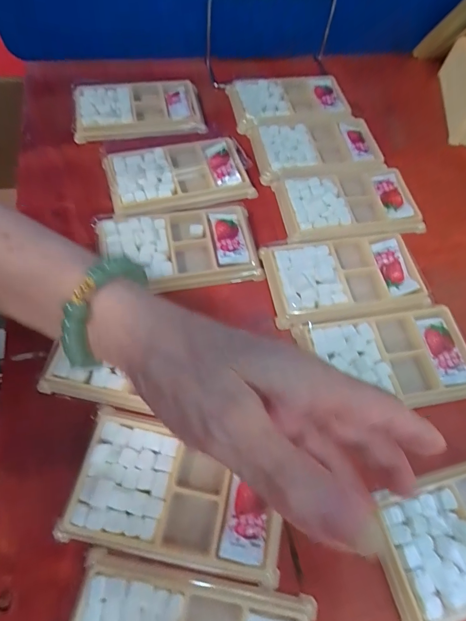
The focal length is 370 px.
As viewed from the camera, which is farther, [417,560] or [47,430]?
[47,430]

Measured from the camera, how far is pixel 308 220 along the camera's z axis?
13.45 inches

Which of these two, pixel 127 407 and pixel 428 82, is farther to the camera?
pixel 428 82

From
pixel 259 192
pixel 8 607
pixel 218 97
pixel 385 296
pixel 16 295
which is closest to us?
pixel 16 295

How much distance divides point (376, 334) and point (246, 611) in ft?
0.673

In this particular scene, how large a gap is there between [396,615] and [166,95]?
0.499 m

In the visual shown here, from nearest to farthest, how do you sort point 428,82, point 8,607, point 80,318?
point 80,318 < point 8,607 < point 428,82

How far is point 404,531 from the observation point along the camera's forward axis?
232mm

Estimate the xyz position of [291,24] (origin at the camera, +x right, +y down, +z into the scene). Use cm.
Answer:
(7.7, -37.8, 48.2)

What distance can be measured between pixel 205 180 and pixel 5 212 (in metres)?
0.200

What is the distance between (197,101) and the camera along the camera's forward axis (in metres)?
0.422

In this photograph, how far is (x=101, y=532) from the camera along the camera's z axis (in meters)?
0.219

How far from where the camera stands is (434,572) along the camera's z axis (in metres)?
0.222

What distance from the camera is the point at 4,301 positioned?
0.196 metres

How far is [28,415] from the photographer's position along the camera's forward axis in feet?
0.850

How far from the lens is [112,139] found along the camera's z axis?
1.267 ft

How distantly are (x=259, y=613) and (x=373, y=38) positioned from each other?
708 mm

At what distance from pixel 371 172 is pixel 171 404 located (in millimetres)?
347

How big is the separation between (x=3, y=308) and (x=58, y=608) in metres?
0.173

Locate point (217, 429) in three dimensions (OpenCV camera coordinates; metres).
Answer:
(-0.005, 0.039, 0.120)

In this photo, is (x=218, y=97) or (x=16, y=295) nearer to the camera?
(x=16, y=295)

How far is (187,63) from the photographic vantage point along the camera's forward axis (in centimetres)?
44.3

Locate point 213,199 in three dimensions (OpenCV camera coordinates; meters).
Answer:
(-0.019, -0.107, 0.353)
